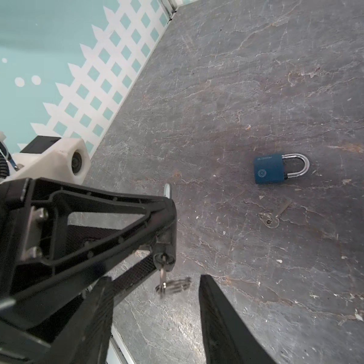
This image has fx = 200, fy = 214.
Query: In image terms, is the blue padlock at (268,168) left of the end effector? Yes or no?
Result: no
Query: Is the loose key at (272,217) less than 14 cm from where the fingers end? Yes or no?
Result: no
Query: How far forward, along the gripper's axis, is the blue padlock at (268,168) from the tips of the jaws?
Result: 18.3 cm
